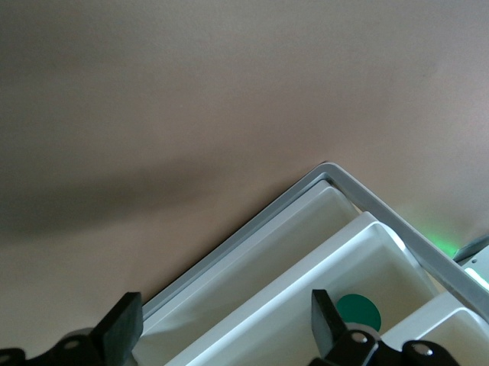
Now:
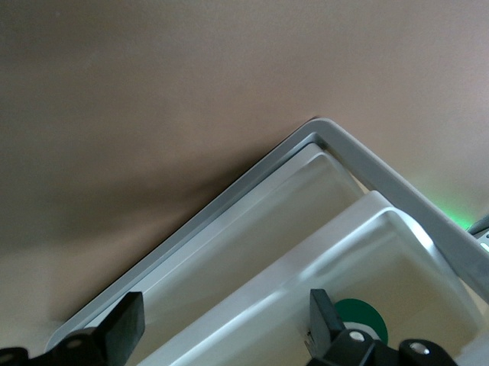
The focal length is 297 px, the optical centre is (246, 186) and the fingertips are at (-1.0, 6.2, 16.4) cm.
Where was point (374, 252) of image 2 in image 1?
[369, 257]
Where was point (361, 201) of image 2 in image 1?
[358, 219]
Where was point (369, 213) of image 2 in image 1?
[363, 226]
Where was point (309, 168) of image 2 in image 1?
[320, 198]
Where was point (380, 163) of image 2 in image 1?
[371, 194]
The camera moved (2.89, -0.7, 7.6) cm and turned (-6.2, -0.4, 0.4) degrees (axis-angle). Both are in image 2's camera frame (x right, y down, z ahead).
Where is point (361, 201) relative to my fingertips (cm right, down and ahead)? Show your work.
In image 1: (358, 219)
Lens distortion: small
Corrected for the turn = (358, 219) rotated by (6.2, 0.4, -0.4) degrees = (360, 186)
Parallax in y = 186 - 201 = -15 px
Pixels from centre = 186 - 186 = 0 px
Depth = (focal length · move down - pixels from centre · move ahead) / parallax = (297 · (-0.7) - 0 · 7.6) / (-15) = (-207.9 - 0) / (-15) = -207.9 / (-15) = 13.9 cm
Right of the camera = (x - centre x) · depth / focal length = (361 - 246) · 13.9 / 297 = 5.4 cm
Down from the camera = (y - centre y) · depth / focal length = (201 - 186) · 13.9 / 297 = 0.7 cm
From the fingertips = (right, down, depth) - fingertips = (5.4, 0.7, 13.9) - (-1.0, 6.2, 16.4) = (6.4, -5.5, -2.5) cm
Between the fingers? no
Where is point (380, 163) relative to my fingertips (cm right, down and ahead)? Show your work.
In image 1: (371, 194)
Lens distortion: small
Corrected for the turn = (371, 194) rotated by (6.2, 0.4, -0.4) degrees = (374, 161)
Parallax in x = 374 - 380 = -6 px, too small to triangulate
Estimated depth ≈ 17.1 cm
Right of the camera = (x - centre x) · depth / focal length = (380 - 246) · 17.1 / 297 = 7.7 cm
Down from the camera = (y - centre y) · depth / focal length = (163 - 186) · 17.1 / 297 = -1.3 cm
From the fingertips = (right, down, depth) - fingertips = (7.7, -1.3, 17.1) - (-1.0, 6.2, 16.4) = (8.7, -7.5, 0.7) cm
Between the fingers? no
